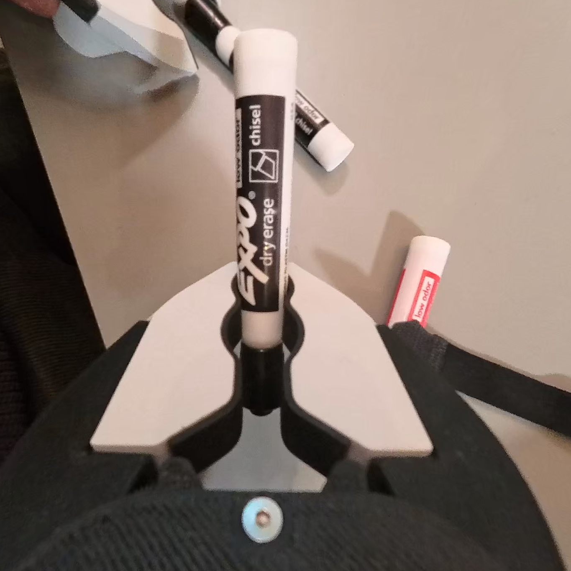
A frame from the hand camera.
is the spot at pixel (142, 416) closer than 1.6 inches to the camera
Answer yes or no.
No.
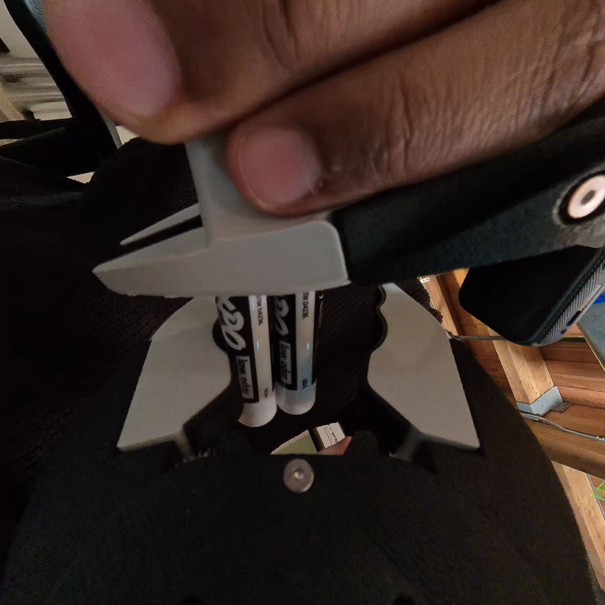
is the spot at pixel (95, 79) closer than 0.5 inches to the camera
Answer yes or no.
No.
